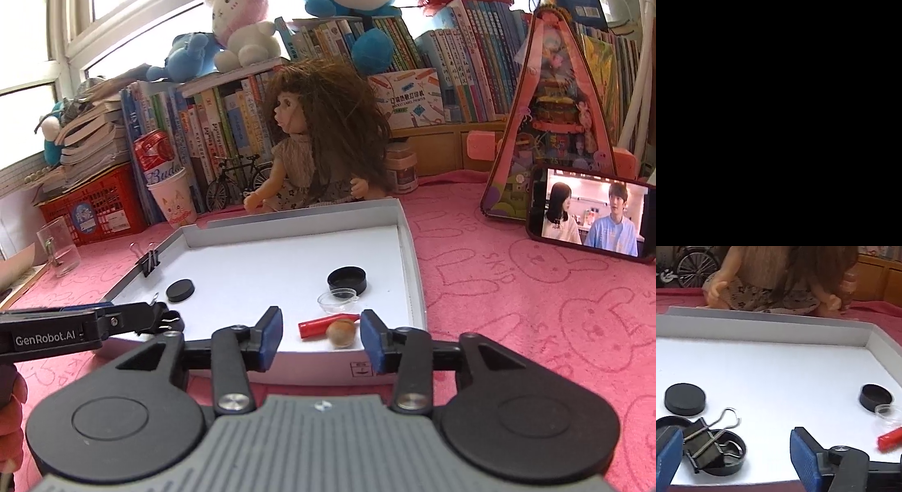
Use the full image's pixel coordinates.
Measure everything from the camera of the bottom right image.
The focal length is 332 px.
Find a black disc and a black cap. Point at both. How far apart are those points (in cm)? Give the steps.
Black disc: pixel (685, 399), depth ≈ 25.1 cm
Black cap: pixel (876, 395), depth ≈ 29.2 cm
Difference across the image ≈ 17.1 cm
Depth difference = 29.2 - 25.1 = 4.1 cm
Straight-line distance = √(difference across the image² + depth difference²) = √(17.1² + 4.1²) = 17.6 cm
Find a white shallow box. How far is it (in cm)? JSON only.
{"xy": [765, 319], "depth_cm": 36.6}
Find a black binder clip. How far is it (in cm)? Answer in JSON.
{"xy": [706, 439], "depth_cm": 19.7}
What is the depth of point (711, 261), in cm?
49.1
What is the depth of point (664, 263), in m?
0.483
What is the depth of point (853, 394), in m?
0.307
